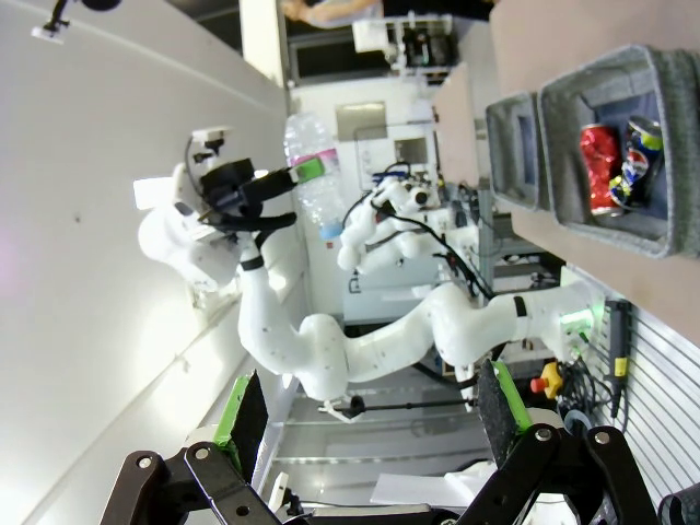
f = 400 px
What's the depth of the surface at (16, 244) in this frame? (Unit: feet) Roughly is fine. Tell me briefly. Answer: Close to 4 feet.
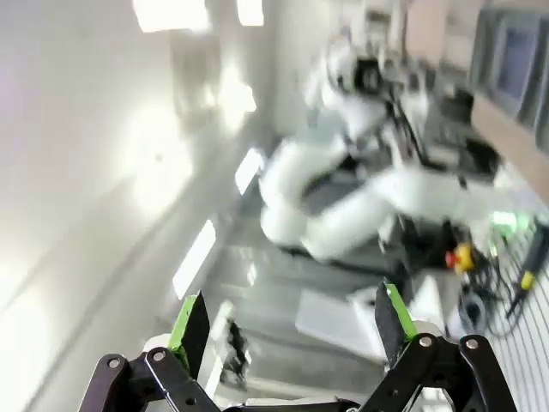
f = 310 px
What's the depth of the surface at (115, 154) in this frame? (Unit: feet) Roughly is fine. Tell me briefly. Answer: Close to 6 feet.
